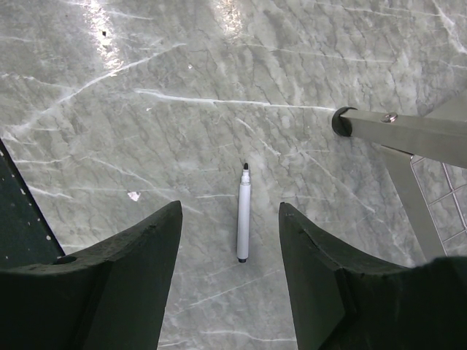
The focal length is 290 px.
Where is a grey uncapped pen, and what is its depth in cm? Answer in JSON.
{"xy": [243, 219], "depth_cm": 24.2}
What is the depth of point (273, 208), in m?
0.25
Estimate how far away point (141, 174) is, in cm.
22.5
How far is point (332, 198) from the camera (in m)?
0.25
